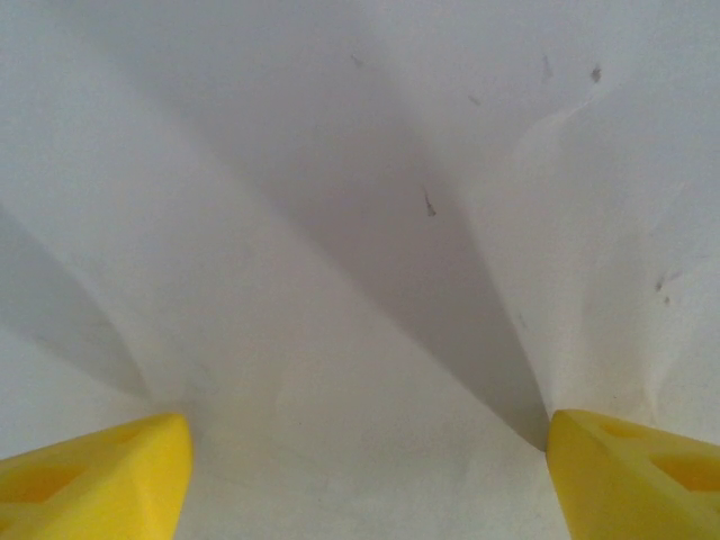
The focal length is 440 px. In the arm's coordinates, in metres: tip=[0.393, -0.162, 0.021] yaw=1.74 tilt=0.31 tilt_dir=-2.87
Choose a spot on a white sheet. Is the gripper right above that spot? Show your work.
White sheet: pixel (339, 225)
Where the gripper would land: (368, 429)
Offset right in the picture ≈ -0.005 m
Offset up in the picture ≈ 0.044 m
Picture right, in the arm's axes = (cos(yaw), sin(yaw)) = (cos(1.74), sin(1.74)) = (-0.168, 0.986)
Picture up, in the arm's axes = (-sin(yaw), cos(yaw)) = (-0.986, -0.168)
Move = offset right × picture right + offset up × picture up = -0.005 × (-0.168, 0.986) + 0.044 × (-0.986, -0.168) = (-0.043, -0.012) m
Goal = tip + move = (0.393, -0.162) + (-0.043, -0.012) = (0.350, -0.174) m
Distance to move = √((-0.043)² + (-0.012)²) = 0.045 m
Lined up (within 0.02 m)? 0.045 ≥ 0.02, so no
